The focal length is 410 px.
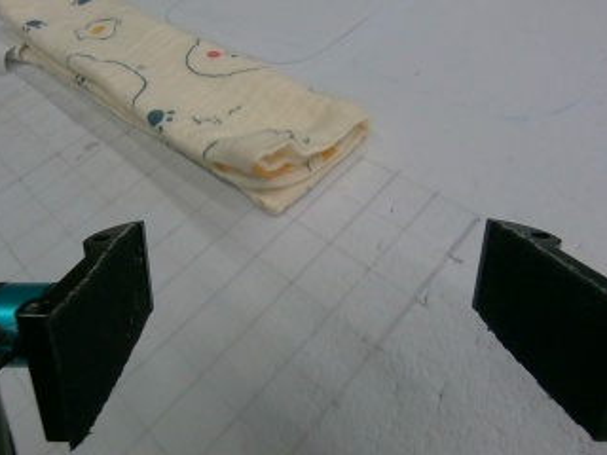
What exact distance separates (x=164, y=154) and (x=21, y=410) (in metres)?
0.130

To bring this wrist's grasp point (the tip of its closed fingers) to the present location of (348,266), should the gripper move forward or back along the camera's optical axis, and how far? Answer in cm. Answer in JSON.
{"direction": "forward", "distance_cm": 5.0}

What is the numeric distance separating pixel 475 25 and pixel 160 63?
0.190 metres

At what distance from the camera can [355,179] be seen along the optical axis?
0.190m

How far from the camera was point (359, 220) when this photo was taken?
17.6 centimetres

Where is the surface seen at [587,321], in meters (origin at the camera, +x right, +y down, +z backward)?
(0.048, 0.016, -0.073)

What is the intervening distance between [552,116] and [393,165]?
0.269 ft

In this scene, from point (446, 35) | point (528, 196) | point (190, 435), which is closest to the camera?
point (190, 435)

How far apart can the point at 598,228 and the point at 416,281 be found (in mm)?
73

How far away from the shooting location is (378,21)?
0.889ft

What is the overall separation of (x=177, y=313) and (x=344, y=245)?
0.233 feet

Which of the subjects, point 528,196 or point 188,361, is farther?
point 528,196

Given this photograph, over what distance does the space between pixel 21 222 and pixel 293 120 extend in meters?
0.141

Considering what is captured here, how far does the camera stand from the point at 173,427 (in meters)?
0.131

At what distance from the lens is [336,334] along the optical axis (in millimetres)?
146

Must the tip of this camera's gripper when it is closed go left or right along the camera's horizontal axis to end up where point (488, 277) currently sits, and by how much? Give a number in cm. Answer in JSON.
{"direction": "right", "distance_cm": 4.3}

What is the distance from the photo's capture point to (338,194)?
0.185m

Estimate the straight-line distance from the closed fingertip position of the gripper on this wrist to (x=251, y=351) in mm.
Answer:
52

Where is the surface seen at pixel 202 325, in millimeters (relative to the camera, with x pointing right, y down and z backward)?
(-38, 36, -151)

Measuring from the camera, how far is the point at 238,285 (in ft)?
0.527

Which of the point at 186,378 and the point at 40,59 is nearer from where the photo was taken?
the point at 186,378

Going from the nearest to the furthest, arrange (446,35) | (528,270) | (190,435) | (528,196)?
(528,270)
(190,435)
(528,196)
(446,35)

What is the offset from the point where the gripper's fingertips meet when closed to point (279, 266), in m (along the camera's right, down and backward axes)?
(-0.009, 0.009, -0.052)

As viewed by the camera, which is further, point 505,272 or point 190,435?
point 190,435

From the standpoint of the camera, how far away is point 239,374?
0.458 ft

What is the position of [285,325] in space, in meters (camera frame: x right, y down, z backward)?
(-0.007, 0.035, -0.149)

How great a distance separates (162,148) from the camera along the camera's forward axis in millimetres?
213
